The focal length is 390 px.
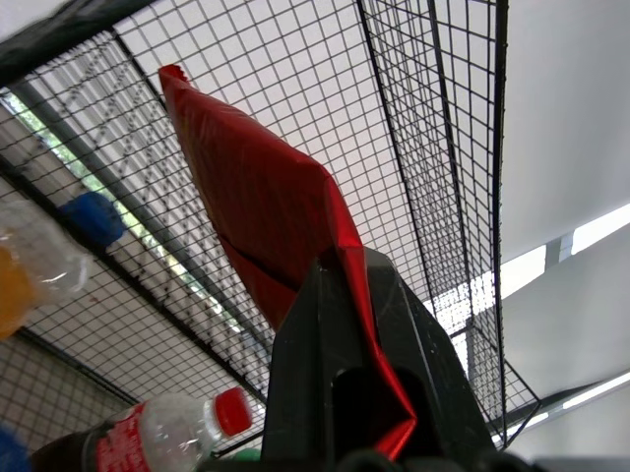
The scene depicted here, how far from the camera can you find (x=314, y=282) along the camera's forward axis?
0.075 meters

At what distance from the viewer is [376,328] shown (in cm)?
6.6

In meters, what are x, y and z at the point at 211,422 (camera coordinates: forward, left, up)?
(0.245, 0.066, -0.118)

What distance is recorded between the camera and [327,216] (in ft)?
0.280

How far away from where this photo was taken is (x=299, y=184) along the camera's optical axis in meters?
0.094

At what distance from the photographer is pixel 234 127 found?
0.413ft

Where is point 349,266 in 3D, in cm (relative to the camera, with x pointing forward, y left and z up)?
(7.3, -0.7, -0.6)

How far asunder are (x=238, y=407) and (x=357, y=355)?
0.745 feet

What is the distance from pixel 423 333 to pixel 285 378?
0.025 m

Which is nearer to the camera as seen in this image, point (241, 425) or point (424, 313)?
point (424, 313)

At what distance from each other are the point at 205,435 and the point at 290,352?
0.215 m

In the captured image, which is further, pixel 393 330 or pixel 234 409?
pixel 234 409

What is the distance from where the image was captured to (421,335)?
67 mm

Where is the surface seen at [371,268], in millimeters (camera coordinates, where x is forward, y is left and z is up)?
(75, -11, -6)

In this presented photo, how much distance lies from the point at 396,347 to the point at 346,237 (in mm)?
25

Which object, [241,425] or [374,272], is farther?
[241,425]

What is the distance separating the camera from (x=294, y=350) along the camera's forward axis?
0.212 feet

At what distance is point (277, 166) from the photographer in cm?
10.1

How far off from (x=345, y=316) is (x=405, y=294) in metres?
0.012

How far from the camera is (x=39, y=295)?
0.213 meters
